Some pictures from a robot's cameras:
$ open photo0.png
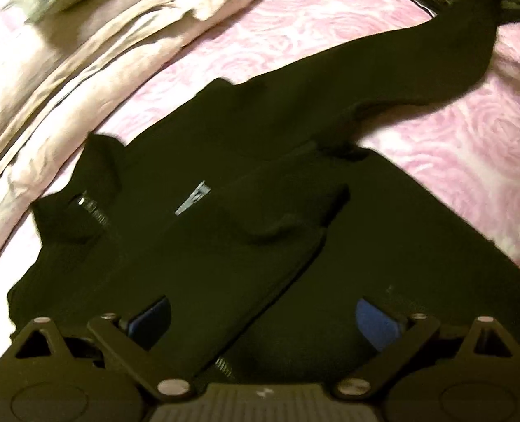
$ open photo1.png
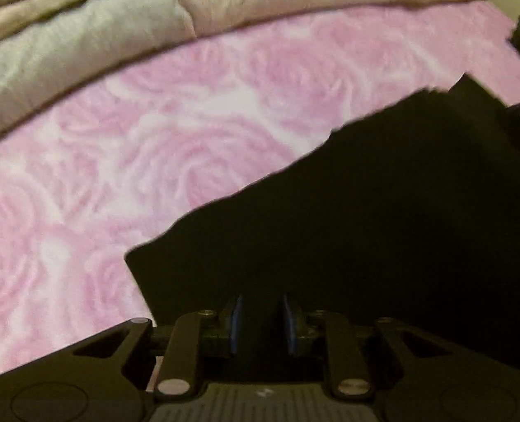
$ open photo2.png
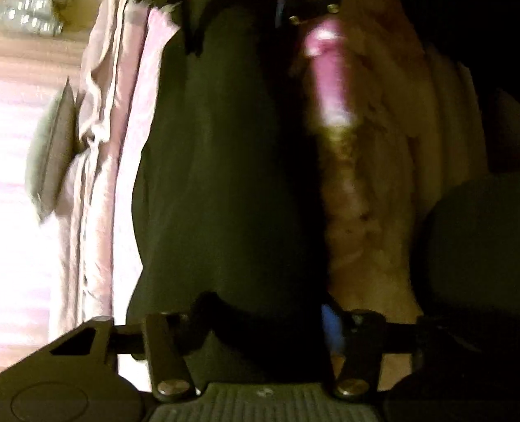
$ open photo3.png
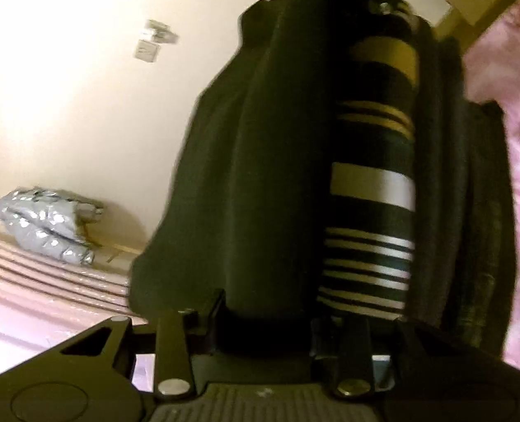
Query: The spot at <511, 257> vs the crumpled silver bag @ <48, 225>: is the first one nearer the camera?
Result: yep
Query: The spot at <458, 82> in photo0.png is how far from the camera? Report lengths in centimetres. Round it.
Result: 33 centimeters
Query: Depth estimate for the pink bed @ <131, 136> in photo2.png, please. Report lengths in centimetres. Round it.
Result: 73 centimeters
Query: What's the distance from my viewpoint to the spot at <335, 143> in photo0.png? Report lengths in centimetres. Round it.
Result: 33 centimeters
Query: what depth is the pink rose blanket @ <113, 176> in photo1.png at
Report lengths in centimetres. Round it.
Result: 21 centimeters
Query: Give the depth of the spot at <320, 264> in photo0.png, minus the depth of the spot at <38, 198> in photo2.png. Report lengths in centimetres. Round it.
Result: -44 centimeters
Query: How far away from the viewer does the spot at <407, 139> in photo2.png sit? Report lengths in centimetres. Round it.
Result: 22 centimeters
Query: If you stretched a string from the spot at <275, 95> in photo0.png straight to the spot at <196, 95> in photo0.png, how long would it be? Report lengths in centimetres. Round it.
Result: 12 centimeters
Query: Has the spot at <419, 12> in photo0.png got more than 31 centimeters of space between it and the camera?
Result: yep
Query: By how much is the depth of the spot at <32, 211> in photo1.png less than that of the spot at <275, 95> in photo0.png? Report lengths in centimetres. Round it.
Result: 20 centimeters
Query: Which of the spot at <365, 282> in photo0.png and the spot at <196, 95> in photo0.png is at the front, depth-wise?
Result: the spot at <365, 282> in photo0.png
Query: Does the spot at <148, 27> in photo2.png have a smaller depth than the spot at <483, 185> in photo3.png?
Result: nope
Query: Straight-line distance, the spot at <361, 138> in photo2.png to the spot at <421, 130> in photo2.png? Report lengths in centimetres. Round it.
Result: 8 centimeters
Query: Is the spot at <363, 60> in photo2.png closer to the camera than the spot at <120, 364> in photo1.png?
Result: nope
